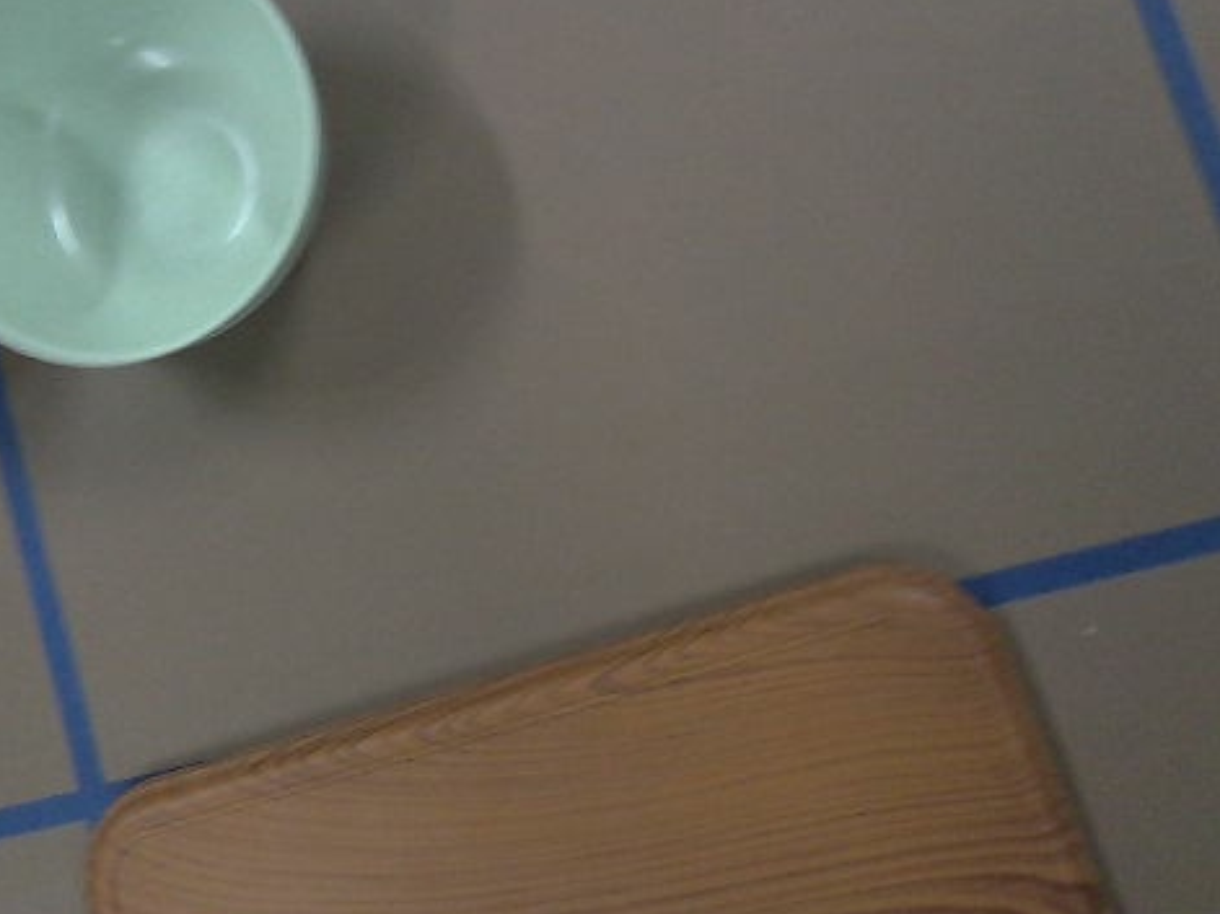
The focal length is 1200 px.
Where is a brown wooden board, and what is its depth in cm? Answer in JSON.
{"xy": [801, 783], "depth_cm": 35.8}
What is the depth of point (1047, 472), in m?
0.361
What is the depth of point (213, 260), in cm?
40.8
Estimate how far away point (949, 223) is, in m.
0.371
